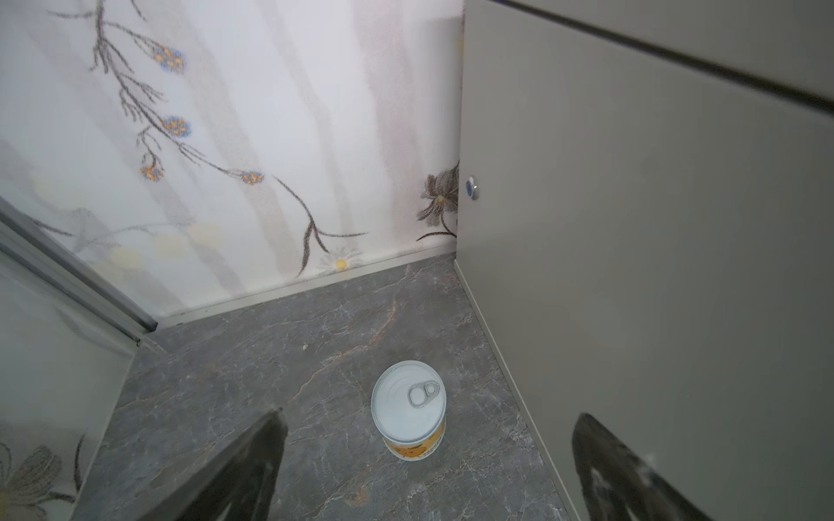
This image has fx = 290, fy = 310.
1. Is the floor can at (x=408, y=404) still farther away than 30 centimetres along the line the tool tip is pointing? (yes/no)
No.
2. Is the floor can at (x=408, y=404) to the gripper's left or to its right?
Left.
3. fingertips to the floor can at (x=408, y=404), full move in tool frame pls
Left: 1.5 centimetres, down: 16.4 centimetres and forward: 13.6 centimetres.
